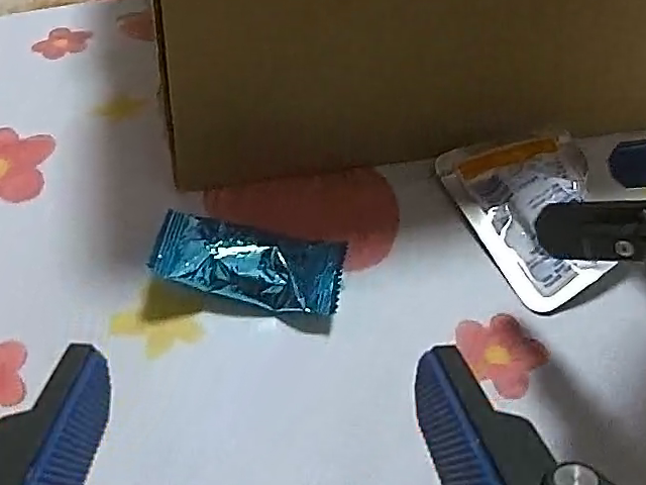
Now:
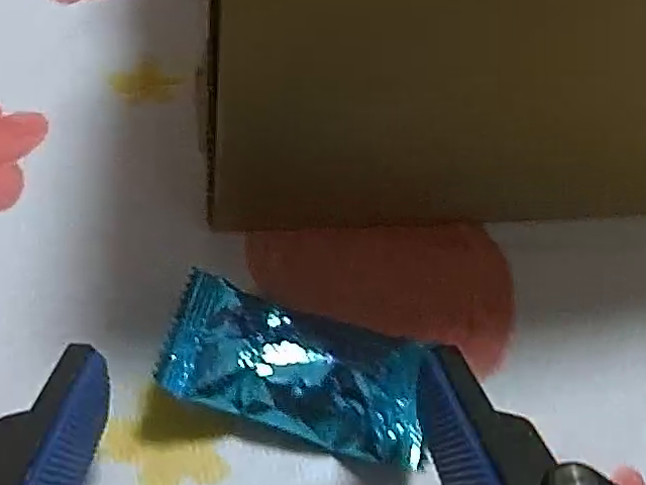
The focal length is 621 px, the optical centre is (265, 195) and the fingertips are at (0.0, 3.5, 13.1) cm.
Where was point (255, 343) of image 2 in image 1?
[214, 246]
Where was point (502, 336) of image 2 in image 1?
[389, 238]
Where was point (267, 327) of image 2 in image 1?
[222, 237]
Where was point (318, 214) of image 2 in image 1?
[250, 170]
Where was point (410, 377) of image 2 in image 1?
[324, 263]
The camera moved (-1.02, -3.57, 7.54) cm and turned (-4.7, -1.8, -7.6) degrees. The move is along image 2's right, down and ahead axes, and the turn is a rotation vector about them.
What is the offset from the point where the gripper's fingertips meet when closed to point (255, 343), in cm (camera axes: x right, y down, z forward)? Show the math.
In image 1: (214, 246)
Lens distortion: small
Corrected for the turn = (214, 246) rotated by (4.7, 1.8, 7.6) degrees = (231, 189)
Disparity in y = 189 - 343 = -154 px
Pixels from centre = 189 - 195 = -6 px
Depth = (focal length * move down - pixels from centre * move ahead) / disparity = (621 * (-3.57) - (-6) * 7.54) / (-154) = (-2216.97 - (-45.24)) / (-154) = -2171.73 / (-154) = 14.1 cm
Right of the camera = (x - centre x) * depth / focal length = (255 - 265) * 14.1 / 621 = -0.2 cm
Down from the camera = (y - centre y) * depth / focal length = (343 - 195) * 14.1 / 621 = 3.4 cm
From the fingertips = (right, down, depth) - fingertips = (-0.2, 3.4, 14.1) - (0.0, 3.5, 13.1) = (-0.2, -0.1, 1.0) cm
If I closed now, would that point be between the fingertips? maybe
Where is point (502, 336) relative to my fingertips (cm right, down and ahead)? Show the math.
In image 1: (389, 238)
Lens distortion: too large to triangulate
Depth by eye ~ 15.8 cm
Right of the camera ~ 6.5 cm
Down from the camera ~ 3.9 cm
From the fingertips = (right, down, depth) - fingertips = (6.5, 3.9, 15.8) - (0.0, 3.5, 13.1) = (6.5, 0.4, 2.7) cm
If I closed now, would that point be between the fingertips? no
